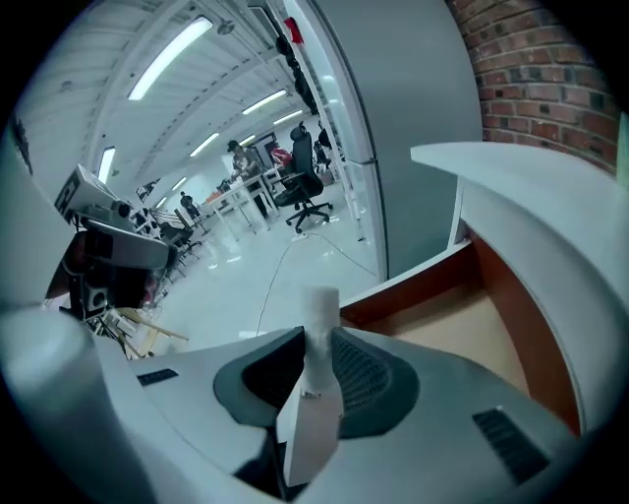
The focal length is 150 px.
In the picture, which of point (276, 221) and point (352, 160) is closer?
point (352, 160)

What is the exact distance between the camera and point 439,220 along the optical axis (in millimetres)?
566

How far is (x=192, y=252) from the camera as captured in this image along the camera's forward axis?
3056 mm

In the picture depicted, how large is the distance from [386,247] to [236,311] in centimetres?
126.4

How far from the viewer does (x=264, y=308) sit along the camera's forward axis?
110.3cm

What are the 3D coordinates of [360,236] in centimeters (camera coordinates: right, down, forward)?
(41.8, -16.9, 133.2)

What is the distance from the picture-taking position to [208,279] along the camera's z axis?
5.772 ft

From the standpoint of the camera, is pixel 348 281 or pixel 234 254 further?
pixel 234 254

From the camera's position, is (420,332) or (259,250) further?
(259,250)

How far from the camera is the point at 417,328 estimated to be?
24.7cm

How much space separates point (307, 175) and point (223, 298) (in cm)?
160.1

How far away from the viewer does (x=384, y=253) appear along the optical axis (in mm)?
714

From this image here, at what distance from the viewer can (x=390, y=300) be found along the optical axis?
26.8 cm

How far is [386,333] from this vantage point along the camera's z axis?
28.7 centimetres

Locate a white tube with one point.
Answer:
(317,320)

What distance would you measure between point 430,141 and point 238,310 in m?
1.617

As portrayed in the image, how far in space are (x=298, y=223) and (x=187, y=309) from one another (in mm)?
1744

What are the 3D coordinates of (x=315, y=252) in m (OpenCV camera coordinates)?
(0.007, -0.023, 1.432)
